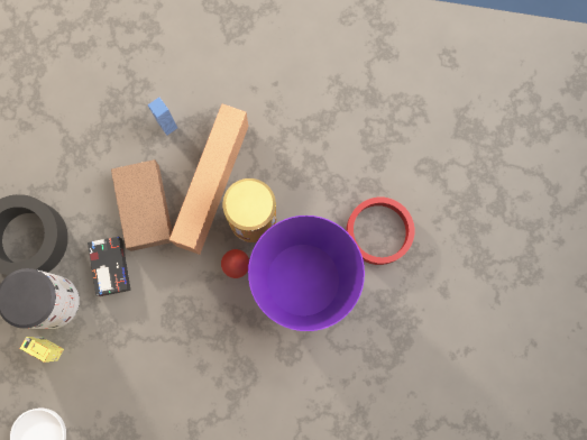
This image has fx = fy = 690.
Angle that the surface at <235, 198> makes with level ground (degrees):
0
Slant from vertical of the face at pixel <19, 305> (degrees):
90
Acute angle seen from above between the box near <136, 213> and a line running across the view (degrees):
77
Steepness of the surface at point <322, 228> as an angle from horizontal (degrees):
81
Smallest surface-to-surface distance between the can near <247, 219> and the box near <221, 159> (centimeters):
2
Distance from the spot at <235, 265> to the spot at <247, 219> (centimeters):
10
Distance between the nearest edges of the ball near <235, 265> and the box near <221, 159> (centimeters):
3
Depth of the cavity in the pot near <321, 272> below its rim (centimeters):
12
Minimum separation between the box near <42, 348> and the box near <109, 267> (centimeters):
9
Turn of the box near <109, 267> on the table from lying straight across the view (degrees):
79
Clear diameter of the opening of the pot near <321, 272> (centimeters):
14
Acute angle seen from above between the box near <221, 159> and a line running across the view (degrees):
70
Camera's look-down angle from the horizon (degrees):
80
